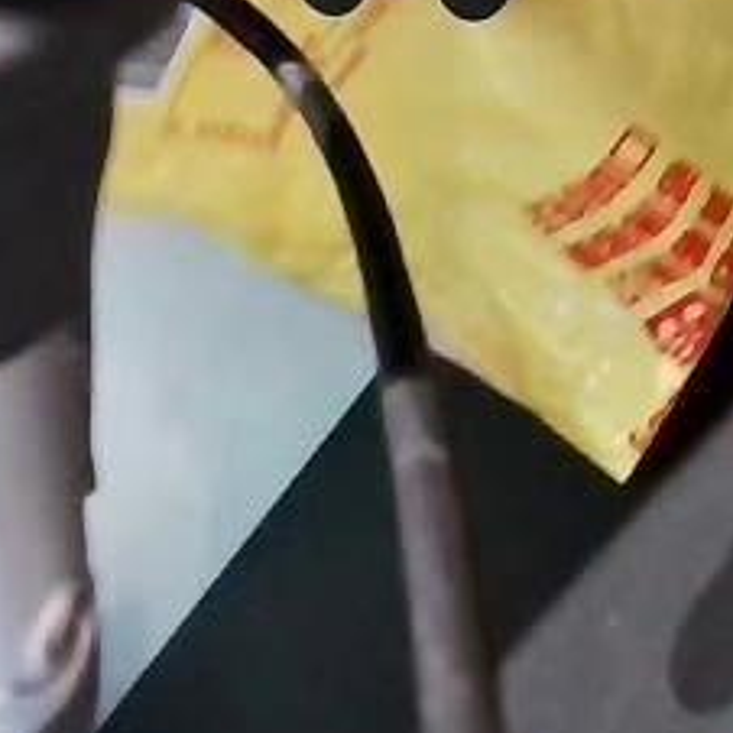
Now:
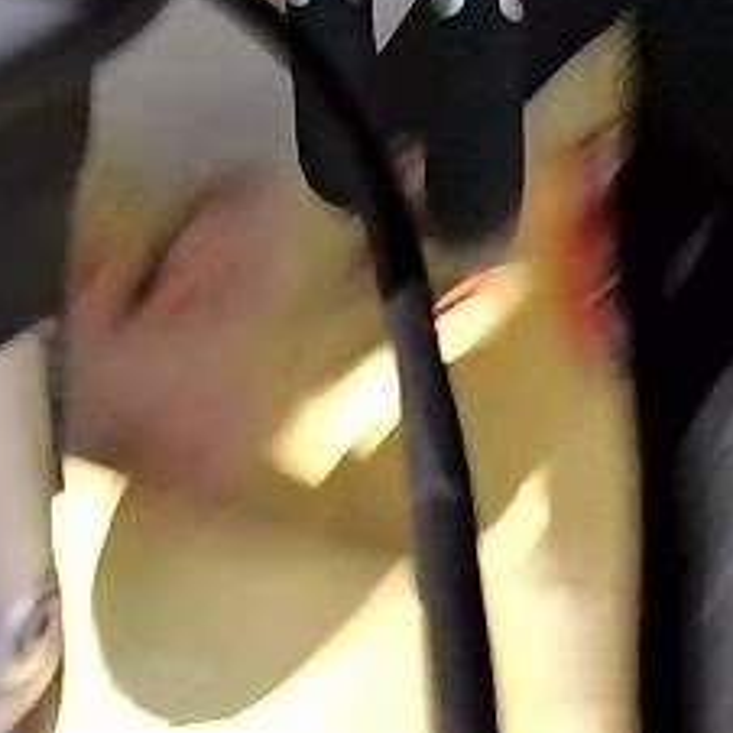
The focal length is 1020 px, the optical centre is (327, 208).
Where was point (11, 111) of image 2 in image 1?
on the gripper
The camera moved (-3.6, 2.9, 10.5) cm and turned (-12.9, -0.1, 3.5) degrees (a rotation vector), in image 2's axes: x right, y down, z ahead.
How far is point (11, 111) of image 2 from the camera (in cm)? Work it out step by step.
Match in image 1: it moves with the camera, so can't triangulate
Depth ≈ 5.8 cm
